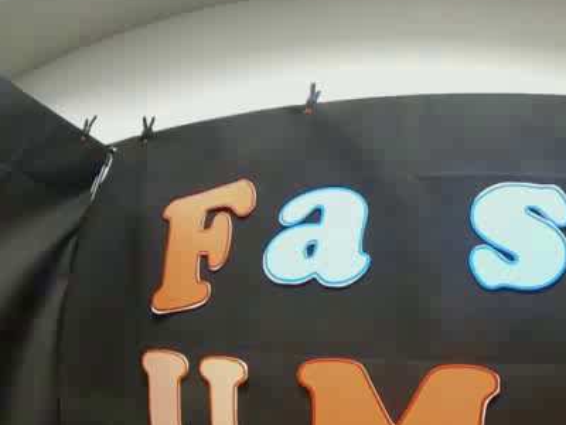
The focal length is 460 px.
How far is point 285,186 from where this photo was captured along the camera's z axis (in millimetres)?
1097

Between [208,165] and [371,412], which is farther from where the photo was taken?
[208,165]

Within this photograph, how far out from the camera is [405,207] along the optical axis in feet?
3.004

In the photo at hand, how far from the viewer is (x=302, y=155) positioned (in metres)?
1.125

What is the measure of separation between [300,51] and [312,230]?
3.970ft

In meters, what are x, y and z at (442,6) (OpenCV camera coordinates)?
(0.565, -1.098, 1.856)

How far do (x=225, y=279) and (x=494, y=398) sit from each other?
63.8 centimetres

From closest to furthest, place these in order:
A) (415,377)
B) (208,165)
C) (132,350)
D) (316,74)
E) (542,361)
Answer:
(542,361) → (415,377) → (132,350) → (208,165) → (316,74)

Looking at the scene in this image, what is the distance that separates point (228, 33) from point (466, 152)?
164.4cm

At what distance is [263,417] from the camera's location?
83.9 cm

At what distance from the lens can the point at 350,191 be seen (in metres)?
0.999

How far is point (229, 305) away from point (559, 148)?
31.22 inches

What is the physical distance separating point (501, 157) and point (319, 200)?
400mm

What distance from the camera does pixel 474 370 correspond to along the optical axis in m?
0.692

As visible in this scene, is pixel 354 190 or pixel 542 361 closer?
pixel 542 361

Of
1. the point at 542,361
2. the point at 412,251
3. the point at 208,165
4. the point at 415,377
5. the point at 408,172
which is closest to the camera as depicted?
the point at 542,361

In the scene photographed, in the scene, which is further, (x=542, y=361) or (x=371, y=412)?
(x=371, y=412)

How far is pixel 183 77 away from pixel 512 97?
1.517m

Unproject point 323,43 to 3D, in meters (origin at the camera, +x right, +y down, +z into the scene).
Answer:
(0.088, -0.817, 1.878)

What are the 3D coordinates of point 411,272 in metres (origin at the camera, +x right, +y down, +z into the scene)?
(0.239, 0.129, 0.838)

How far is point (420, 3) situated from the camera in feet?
6.235

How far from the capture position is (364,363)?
792 millimetres

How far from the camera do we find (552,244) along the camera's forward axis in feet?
2.429
